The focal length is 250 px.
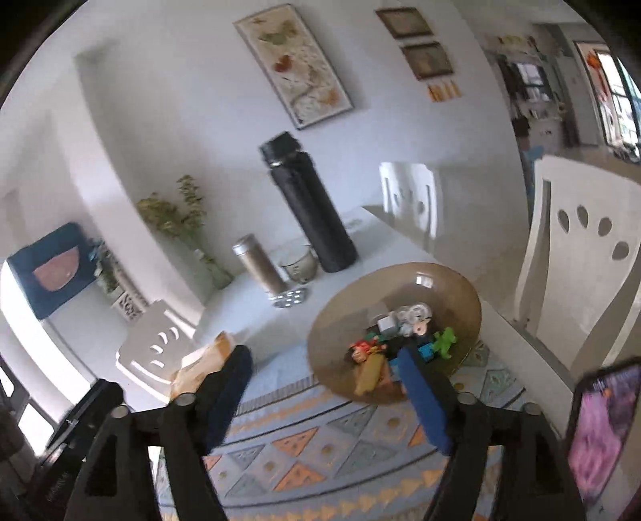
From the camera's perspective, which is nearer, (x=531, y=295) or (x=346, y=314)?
(x=346, y=314)

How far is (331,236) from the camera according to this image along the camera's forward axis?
0.61 metres

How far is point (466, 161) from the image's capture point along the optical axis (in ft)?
3.30

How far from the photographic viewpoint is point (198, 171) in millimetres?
855

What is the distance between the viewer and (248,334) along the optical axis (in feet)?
2.08

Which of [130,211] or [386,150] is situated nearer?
[130,211]

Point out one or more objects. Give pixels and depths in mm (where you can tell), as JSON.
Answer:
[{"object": "gold bar", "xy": [371, 373], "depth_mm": 320}, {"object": "small toys", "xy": [401, 341]}, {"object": "woven bowl", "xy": [461, 289], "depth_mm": 330}]

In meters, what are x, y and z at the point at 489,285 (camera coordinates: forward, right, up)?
(1.275, 1.027, -0.008)

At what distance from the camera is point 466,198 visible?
43.47 inches

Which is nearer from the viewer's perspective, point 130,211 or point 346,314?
point 346,314

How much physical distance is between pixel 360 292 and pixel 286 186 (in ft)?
1.02

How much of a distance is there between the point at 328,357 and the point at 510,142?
1.56m

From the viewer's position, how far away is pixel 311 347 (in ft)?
1.26

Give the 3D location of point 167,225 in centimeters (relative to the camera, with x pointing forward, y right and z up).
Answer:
(78.0, -58.9, 22.2)

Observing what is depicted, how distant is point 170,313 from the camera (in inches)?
34.38

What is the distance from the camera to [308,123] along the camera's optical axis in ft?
2.77

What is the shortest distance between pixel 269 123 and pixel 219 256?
2.019ft

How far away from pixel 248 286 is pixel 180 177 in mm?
565
